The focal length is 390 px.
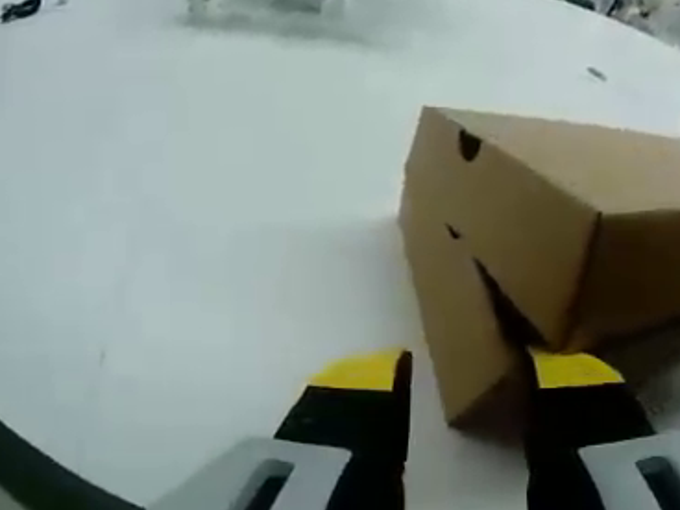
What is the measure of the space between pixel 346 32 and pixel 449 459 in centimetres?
49.7

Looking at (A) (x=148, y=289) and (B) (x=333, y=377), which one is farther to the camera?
(A) (x=148, y=289)

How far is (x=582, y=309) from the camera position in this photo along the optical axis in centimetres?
8.6

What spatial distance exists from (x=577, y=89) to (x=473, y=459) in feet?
1.652

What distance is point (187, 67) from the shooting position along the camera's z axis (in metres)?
0.384

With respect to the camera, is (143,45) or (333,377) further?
(143,45)

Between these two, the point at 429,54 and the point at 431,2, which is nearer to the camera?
the point at 429,54

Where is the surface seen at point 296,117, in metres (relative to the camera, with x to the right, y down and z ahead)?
(-0.043, -0.121, 0.339)

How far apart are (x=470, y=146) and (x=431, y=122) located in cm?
5.6

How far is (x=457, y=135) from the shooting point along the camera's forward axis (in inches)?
6.12

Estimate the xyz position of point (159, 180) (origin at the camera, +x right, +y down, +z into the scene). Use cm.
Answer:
(-14.5, -5.0, 28.2)

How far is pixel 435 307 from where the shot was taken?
0.196m

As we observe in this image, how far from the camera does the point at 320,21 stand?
48.2cm

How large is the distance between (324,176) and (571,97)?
370 millimetres

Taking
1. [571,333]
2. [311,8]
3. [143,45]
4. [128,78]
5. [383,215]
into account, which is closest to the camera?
[571,333]

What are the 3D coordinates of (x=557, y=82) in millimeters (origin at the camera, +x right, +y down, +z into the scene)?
(295, -238, 443)

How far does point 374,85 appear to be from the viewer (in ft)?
1.257

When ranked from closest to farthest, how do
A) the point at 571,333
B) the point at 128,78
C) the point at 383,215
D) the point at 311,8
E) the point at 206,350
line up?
the point at 571,333 → the point at 206,350 → the point at 383,215 → the point at 128,78 → the point at 311,8

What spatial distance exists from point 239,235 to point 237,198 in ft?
0.110

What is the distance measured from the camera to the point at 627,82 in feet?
1.612

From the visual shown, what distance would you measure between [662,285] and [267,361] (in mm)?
187

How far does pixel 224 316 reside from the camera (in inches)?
8.75

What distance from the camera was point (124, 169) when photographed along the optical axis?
0.286 meters
